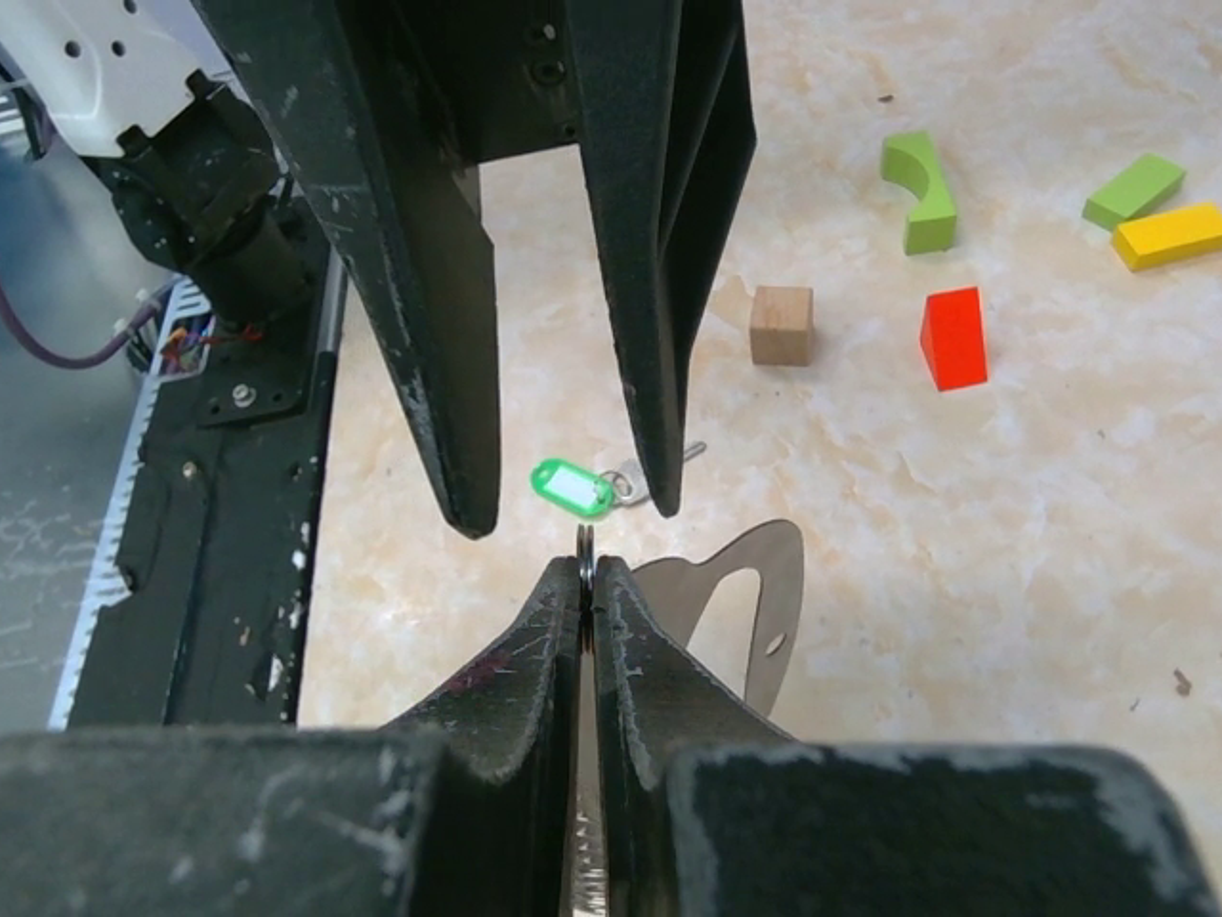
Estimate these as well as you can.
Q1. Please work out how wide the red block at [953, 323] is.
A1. Around 1.1 inches, I'd say.

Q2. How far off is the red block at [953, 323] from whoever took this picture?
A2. It's roughly 16.1 inches from the lens.

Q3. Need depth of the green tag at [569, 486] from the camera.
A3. The depth is 16.9 inches.

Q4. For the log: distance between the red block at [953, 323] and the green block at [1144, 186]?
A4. They're about 6.0 inches apart.

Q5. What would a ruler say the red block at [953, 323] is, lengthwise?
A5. Around 1.9 inches, longest side.

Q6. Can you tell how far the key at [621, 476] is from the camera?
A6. Estimated at 16.8 inches.

